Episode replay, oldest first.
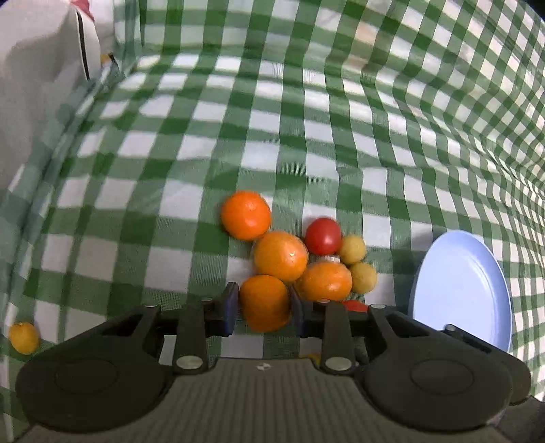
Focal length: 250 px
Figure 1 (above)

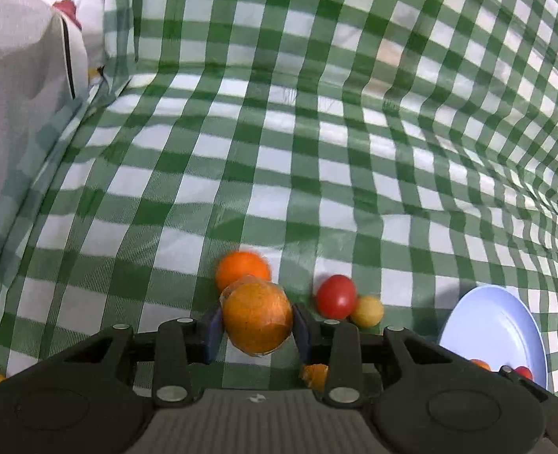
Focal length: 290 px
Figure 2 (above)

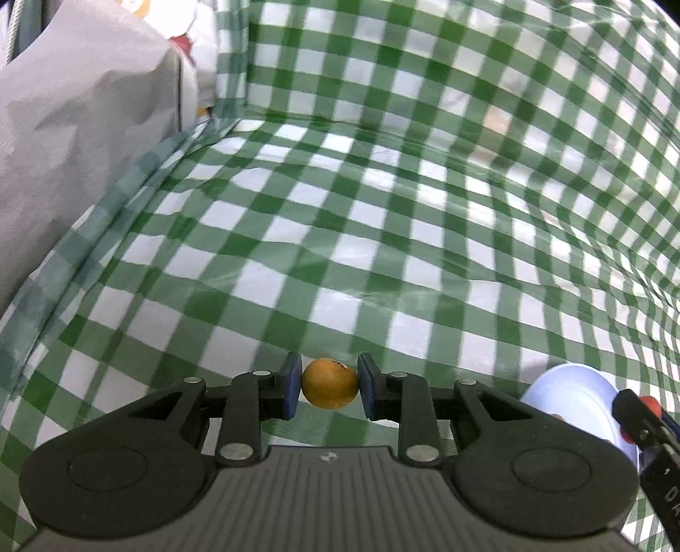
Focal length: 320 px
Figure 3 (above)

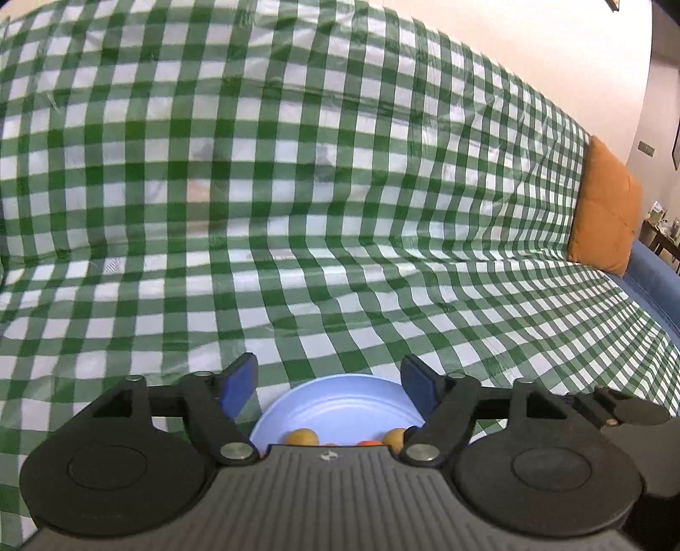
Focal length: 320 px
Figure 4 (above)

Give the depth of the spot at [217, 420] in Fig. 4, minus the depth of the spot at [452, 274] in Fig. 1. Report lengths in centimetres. -14.2
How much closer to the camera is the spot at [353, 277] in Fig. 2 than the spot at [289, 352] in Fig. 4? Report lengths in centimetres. 8.6
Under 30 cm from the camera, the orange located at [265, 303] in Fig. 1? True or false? true
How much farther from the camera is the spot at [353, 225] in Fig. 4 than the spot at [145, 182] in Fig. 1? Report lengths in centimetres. 30.9
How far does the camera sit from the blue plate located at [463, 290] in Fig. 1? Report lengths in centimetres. 20.9
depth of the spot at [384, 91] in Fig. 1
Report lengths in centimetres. 32.2
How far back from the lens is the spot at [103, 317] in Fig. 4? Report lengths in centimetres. 28.0
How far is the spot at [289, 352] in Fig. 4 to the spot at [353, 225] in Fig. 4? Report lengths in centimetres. 26.0
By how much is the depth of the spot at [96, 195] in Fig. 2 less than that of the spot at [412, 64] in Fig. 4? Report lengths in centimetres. 20.9
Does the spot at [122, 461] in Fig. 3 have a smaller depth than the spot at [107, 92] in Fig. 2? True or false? true
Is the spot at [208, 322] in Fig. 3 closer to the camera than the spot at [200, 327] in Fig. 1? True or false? false
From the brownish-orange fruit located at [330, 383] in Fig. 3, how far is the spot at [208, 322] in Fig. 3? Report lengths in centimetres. 11.1
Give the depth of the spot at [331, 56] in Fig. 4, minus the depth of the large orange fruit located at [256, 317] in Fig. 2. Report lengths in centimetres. 24.4
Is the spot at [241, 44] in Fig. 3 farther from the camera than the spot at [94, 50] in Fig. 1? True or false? true
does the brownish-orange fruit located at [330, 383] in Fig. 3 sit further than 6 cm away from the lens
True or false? true
